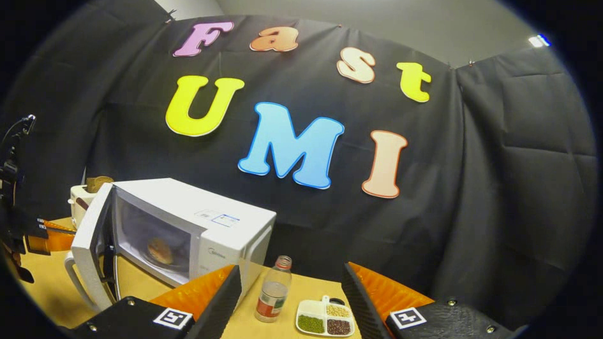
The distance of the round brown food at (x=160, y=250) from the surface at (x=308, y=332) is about 45.1 cm.
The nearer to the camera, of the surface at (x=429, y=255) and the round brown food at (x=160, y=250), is the round brown food at (x=160, y=250).
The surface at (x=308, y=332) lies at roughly 34.5 cm from the camera.
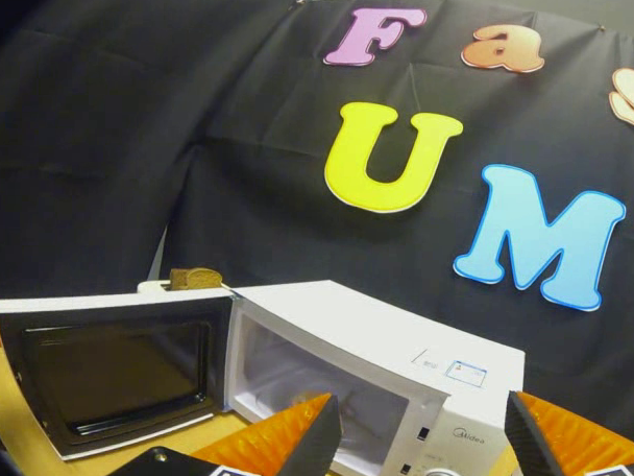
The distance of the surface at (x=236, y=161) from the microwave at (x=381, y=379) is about 94.3 cm.
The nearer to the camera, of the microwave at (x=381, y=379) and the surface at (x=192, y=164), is the microwave at (x=381, y=379).
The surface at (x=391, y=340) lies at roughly 40.9 cm from the camera.
